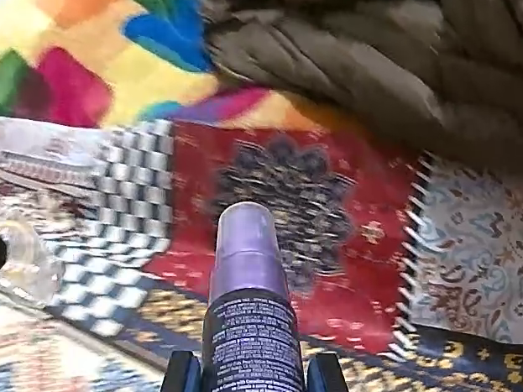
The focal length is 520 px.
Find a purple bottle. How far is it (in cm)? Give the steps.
Pixel: (253, 351)
Edge pixels: (202, 341), (298, 341)
Size in pixels = 298 - 202 = 96 px
Physical size: about 2.4 cm
Depth = focal length * physical size / size in pixels = 520 * 2.4 / 96 = 13.0 cm
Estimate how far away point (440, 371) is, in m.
0.289
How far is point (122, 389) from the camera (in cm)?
28.9
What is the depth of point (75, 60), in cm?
57.2
